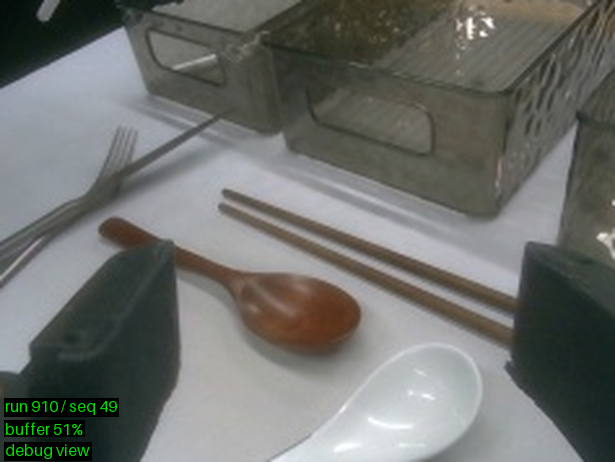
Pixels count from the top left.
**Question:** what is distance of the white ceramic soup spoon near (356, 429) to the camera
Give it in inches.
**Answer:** 8.4 in from the camera.

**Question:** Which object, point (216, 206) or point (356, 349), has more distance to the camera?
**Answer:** The farther one is point (216, 206).

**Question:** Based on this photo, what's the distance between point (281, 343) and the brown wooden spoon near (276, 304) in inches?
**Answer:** About 0.7 in apart.

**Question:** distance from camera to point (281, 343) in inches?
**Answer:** Close to 9.8 in.

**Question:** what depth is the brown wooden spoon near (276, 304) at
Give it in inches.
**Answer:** Close to 10.1 in.

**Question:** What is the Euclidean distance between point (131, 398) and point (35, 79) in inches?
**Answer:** Around 21.5 in, point to point.

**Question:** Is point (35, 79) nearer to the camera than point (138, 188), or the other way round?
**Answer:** Pretty sure it's point (138, 188).

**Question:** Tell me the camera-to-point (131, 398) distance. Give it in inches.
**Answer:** Point (131, 398) sits about 2.9 in away.

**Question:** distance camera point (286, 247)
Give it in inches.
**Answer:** 12.3 in, roughly.

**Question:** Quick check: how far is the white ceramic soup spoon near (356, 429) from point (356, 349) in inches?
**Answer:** Just about 1.8 in.

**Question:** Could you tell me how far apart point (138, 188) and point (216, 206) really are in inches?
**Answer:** Close to 2.6 in.

